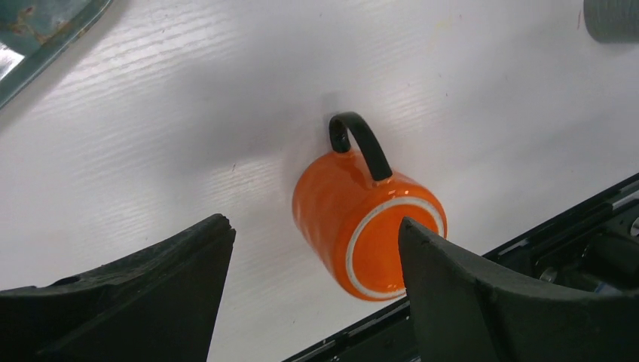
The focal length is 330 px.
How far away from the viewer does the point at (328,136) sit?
25.3 centimetres.

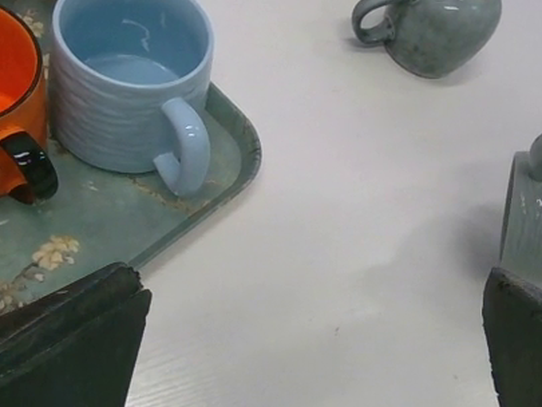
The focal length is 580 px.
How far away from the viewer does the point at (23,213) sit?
36.5 centimetres.

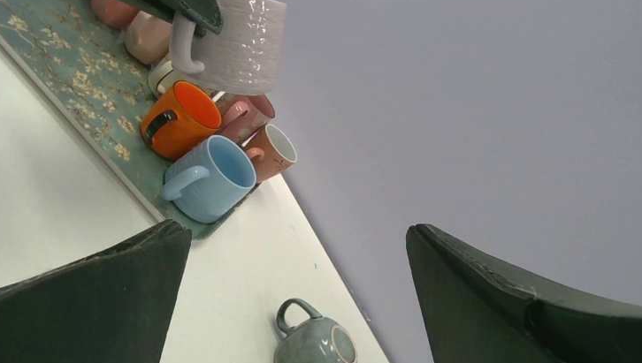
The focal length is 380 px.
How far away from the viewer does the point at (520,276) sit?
9.3 centimetres.

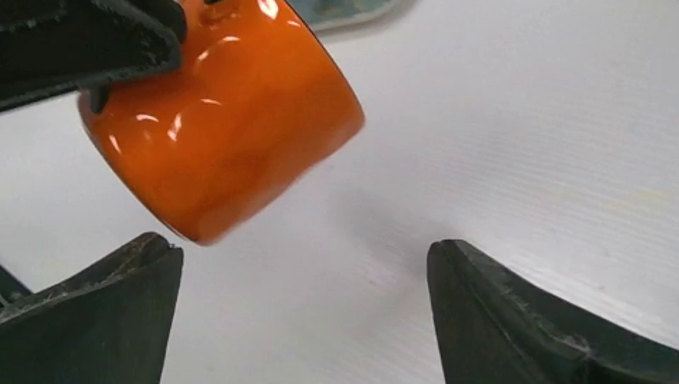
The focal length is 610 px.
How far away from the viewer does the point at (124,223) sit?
48.6 centimetres.

